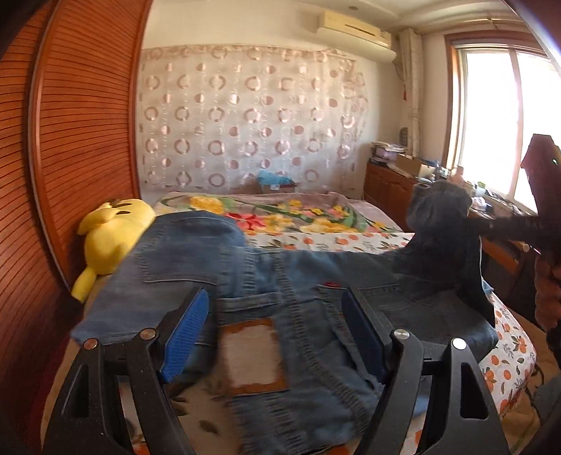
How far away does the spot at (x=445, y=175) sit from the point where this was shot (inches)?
Its depth is about 55.6 in.

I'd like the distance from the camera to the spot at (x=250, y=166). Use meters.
It's 1.897 m away.

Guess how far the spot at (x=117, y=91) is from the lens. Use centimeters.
The spot at (x=117, y=91) sits about 59.3 cm away.

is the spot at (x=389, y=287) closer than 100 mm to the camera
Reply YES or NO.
NO.

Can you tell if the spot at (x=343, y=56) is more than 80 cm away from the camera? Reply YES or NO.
YES.

